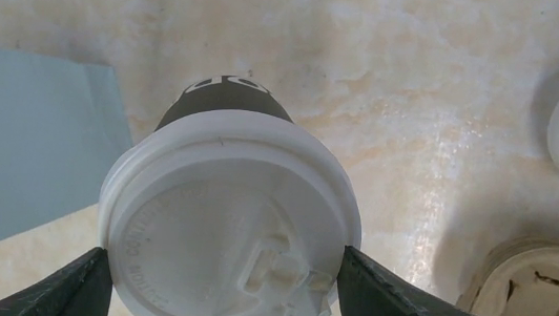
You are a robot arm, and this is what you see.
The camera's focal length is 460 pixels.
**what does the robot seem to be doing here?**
gripping a lidded cup

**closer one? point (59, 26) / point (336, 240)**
point (336, 240)

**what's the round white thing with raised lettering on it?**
a plastic cup lid

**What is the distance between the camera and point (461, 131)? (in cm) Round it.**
about 36 cm

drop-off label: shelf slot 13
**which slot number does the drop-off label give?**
The label gives slot 13.

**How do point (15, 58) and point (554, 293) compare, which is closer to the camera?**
point (15, 58)

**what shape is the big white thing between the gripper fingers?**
round, like a disc

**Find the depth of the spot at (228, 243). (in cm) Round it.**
about 14 cm

